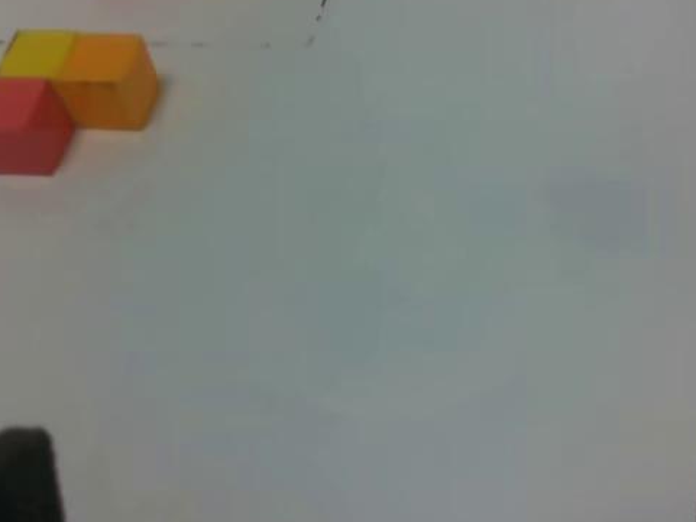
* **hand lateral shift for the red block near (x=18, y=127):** 6.6 inches to the left.
